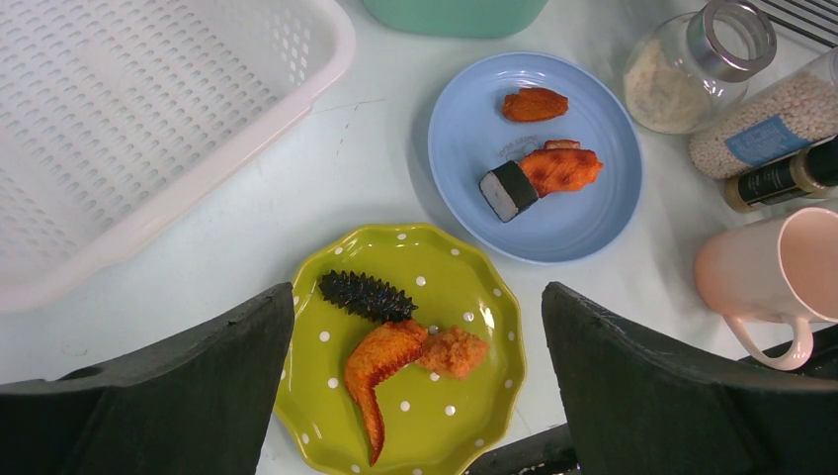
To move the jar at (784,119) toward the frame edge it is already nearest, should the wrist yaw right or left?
left
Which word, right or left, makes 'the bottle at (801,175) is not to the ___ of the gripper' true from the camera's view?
left
